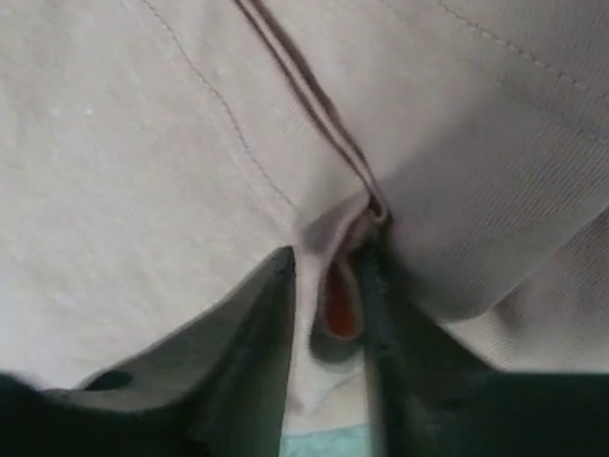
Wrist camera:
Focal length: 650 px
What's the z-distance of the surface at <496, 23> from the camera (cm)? 10.7 cm.
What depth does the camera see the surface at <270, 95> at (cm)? 14.5 cm.
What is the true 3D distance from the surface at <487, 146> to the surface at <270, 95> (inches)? 2.0 in.
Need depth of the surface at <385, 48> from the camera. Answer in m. 0.124 m.
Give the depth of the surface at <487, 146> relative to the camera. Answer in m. 0.118 m.
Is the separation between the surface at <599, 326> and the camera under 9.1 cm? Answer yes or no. No.
